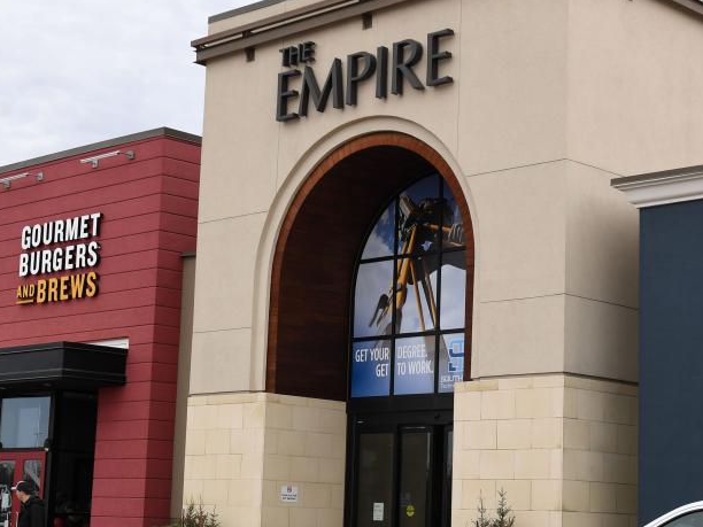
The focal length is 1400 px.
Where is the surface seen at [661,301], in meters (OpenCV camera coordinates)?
(4.01, 0.49, 18.01)

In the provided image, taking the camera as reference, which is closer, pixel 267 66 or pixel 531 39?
pixel 531 39

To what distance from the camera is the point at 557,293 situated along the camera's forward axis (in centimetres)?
1871

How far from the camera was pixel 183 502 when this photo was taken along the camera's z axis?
2355 cm

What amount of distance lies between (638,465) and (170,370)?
35.7 ft

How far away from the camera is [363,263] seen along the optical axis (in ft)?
78.8

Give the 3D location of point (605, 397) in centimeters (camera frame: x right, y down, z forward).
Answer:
(349, 184, 1908)

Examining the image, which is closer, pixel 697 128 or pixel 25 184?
pixel 697 128

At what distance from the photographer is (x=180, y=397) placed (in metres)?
26.6

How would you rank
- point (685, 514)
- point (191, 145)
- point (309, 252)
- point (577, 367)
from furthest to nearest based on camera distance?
point (191, 145), point (309, 252), point (577, 367), point (685, 514)

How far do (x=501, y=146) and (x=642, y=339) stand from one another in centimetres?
356

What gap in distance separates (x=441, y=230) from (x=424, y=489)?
417 centimetres

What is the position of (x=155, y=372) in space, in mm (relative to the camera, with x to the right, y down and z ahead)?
(-3655, 2043, 26480)

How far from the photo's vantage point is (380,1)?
2175 cm

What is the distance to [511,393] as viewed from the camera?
750 inches

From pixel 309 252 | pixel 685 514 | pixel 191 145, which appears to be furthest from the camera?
pixel 191 145

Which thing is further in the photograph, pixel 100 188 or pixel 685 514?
pixel 100 188

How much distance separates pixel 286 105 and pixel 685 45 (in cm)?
651

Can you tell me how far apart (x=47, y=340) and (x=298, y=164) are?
868 cm

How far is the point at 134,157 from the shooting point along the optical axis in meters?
27.9

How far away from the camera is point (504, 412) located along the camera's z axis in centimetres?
1911

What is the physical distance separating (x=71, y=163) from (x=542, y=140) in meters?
13.1

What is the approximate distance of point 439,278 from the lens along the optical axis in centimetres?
2255
